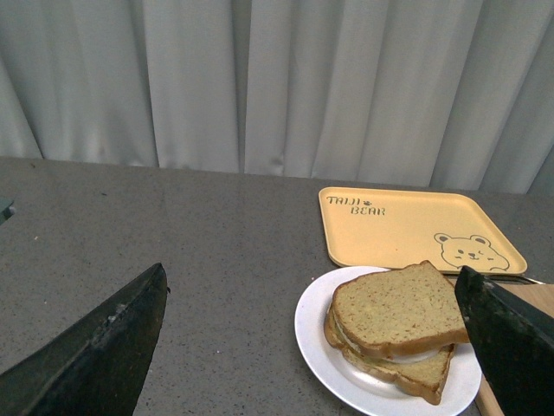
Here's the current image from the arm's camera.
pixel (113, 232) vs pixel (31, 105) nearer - pixel (113, 232)
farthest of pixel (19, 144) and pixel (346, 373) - pixel (19, 144)
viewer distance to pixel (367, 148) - 70.5 centimeters
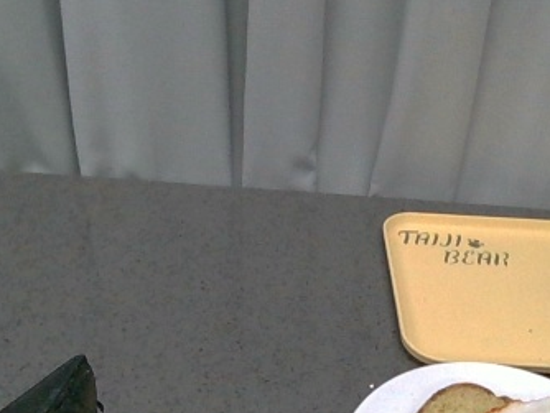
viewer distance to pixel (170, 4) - 65.8 centimeters
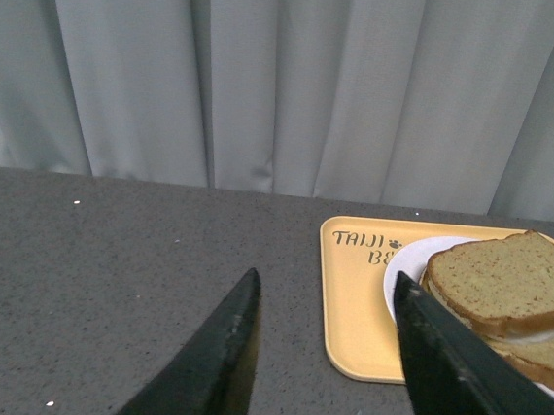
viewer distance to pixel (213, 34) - 43.1 centimeters
